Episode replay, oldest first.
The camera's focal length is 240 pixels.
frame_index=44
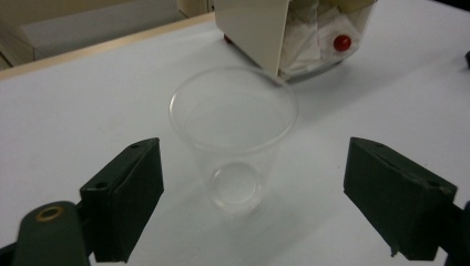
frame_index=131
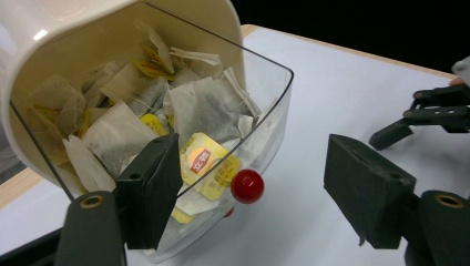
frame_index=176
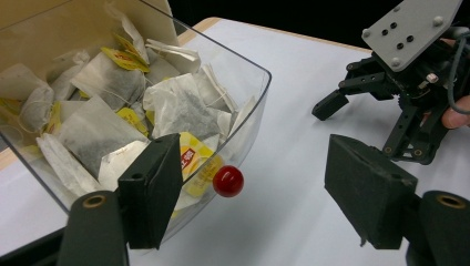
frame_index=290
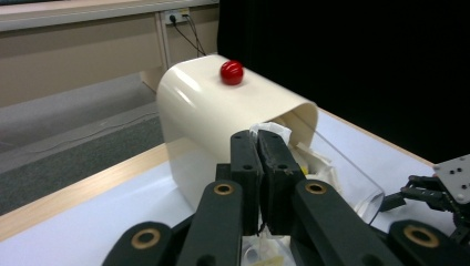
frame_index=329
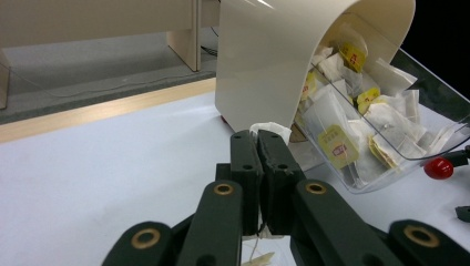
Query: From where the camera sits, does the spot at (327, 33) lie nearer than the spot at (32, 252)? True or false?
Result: false
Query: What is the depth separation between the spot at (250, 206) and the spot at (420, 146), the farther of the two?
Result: Estimated 136 mm.
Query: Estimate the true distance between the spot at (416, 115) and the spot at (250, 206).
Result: 232 mm or so.
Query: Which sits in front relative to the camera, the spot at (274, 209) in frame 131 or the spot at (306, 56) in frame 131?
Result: The spot at (274, 209) in frame 131 is in front.
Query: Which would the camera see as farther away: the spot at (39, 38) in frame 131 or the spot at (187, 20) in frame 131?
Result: The spot at (187, 20) in frame 131 lies farther out.
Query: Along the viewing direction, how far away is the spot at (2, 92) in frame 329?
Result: Estimated at 1344 mm.
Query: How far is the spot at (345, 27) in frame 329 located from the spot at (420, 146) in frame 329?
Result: About 147 mm.
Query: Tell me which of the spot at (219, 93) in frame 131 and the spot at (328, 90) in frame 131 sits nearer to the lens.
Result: Should be the spot at (219, 93) in frame 131.
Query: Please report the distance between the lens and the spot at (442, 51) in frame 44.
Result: The spot at (442, 51) in frame 44 sits about 336 mm away.
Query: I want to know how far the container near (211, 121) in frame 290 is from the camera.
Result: It's roughly 223 mm from the lens.
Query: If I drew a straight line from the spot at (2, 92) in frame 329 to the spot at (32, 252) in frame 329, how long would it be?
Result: approx 1629 mm
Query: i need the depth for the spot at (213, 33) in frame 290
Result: 1716 mm from the camera.
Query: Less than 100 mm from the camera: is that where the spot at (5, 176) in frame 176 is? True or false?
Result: false
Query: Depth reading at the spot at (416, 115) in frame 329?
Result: The camera is 232 mm from the spot at (416, 115) in frame 329.
